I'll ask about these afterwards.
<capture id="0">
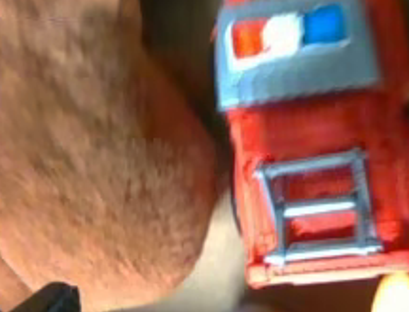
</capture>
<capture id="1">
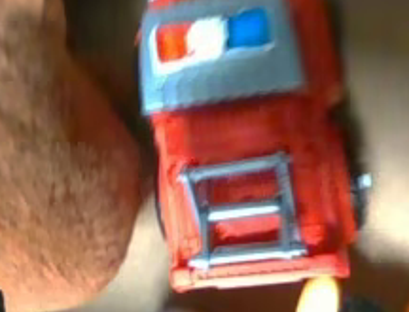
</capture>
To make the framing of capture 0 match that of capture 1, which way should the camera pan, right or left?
Right.
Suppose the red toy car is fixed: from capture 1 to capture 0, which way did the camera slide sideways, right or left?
Left.
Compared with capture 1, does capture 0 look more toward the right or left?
Left.
